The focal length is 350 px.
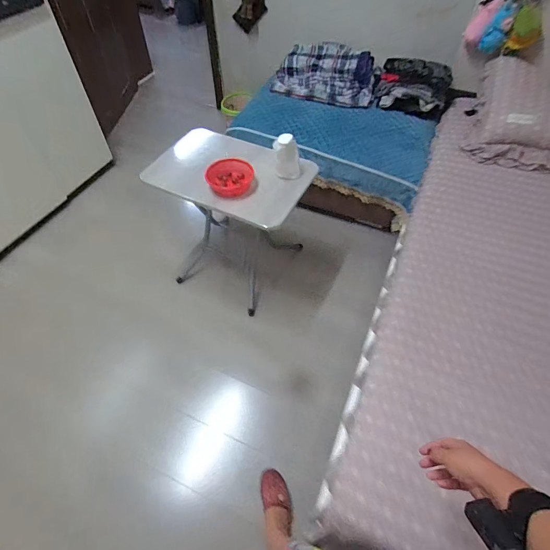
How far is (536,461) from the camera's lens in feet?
2.545

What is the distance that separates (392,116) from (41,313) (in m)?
1.864

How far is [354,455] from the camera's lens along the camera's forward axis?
833 mm

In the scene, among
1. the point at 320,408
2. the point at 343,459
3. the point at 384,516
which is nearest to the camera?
the point at 384,516

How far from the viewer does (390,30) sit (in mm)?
1740

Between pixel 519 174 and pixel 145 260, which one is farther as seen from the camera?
pixel 145 260

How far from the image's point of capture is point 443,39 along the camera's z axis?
5.277ft

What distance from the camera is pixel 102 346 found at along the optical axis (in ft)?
5.239

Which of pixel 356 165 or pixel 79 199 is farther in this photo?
pixel 79 199

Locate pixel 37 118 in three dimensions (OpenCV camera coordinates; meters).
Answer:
(-1.116, -0.734, 1.656)

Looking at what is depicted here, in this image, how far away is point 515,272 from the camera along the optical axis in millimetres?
1160

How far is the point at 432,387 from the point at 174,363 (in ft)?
3.501

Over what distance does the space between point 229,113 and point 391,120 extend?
91.2cm

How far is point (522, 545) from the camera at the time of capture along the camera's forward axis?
0.390m

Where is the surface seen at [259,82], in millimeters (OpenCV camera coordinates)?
(-96, -1197, 2189)

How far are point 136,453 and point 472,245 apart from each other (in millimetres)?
1482

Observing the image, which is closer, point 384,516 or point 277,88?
point 384,516

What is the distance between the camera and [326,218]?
6.278 ft

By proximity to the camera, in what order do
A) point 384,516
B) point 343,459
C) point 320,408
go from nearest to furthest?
point 384,516 → point 343,459 → point 320,408

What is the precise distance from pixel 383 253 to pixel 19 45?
73.80 inches

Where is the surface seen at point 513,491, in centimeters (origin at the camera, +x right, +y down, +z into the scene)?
(29.6, 26.9, 43.8)

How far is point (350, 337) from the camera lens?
142.0cm

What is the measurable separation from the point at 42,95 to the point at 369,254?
1757 mm
